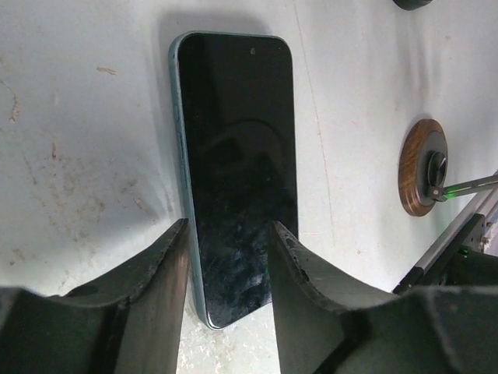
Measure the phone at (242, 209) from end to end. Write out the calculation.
Actual size ≈ 14.5 cm
Edges: (228, 34), (251, 311)
Size in pixels = √((251 − 228)² + (311 − 34)²) = 278 px
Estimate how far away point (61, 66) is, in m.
0.121
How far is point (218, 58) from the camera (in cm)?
15.4
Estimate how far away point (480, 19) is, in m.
0.381
